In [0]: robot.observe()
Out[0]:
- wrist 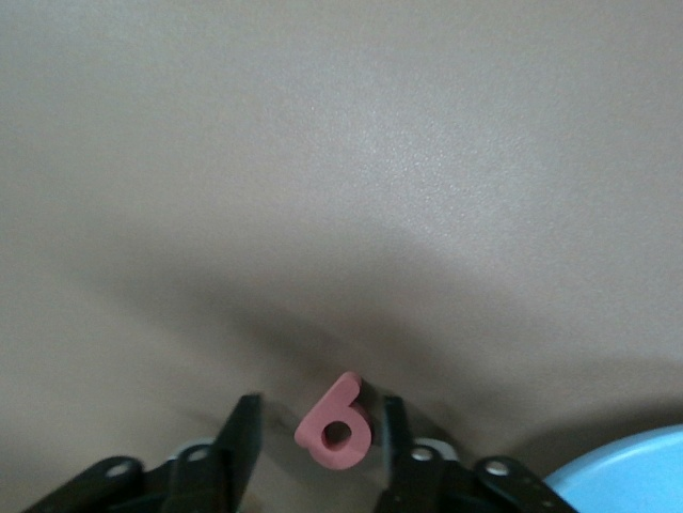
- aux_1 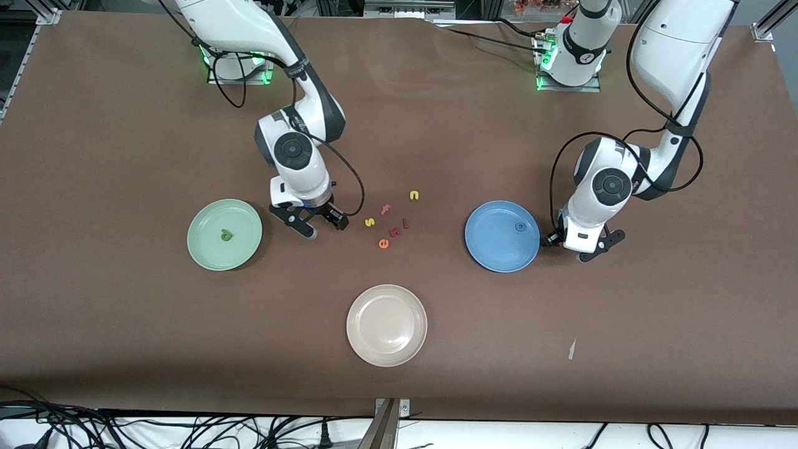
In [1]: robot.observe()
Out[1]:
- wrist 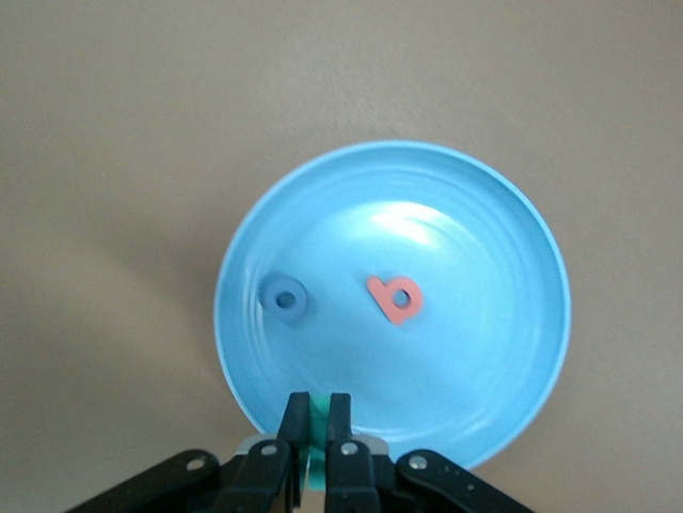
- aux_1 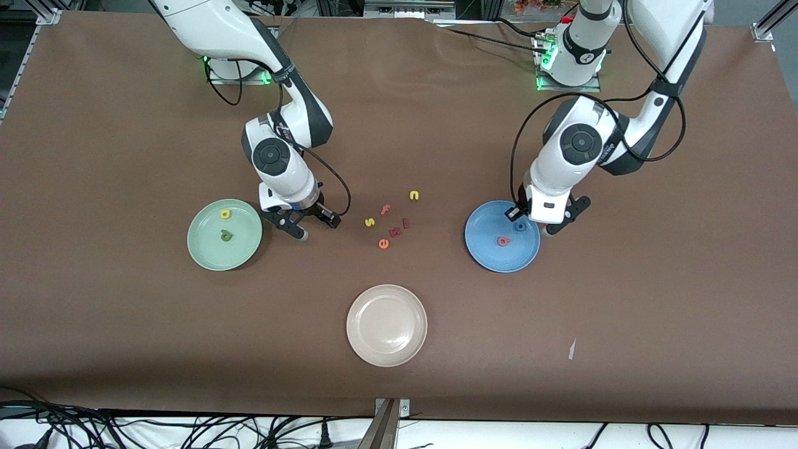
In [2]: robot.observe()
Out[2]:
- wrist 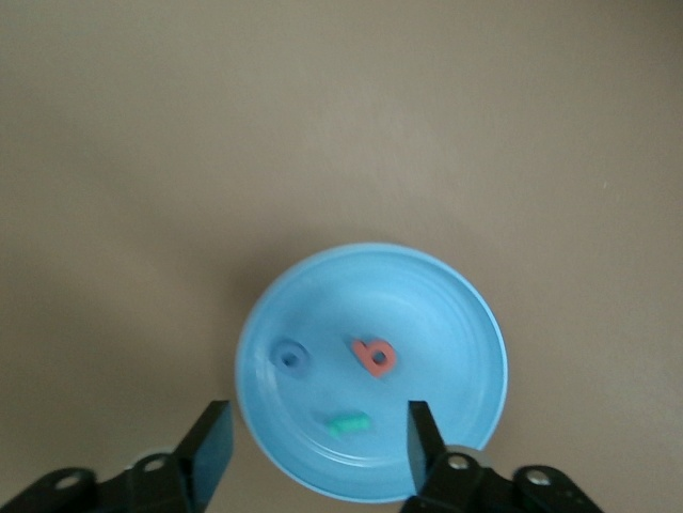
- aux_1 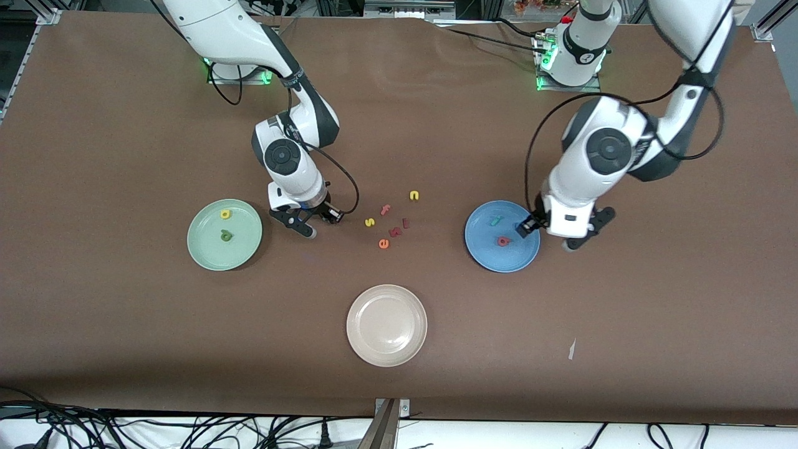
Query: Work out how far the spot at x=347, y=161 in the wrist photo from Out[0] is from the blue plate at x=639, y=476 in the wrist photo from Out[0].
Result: 14.8 cm
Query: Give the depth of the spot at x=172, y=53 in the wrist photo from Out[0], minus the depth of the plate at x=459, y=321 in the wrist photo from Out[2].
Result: -16.3 cm
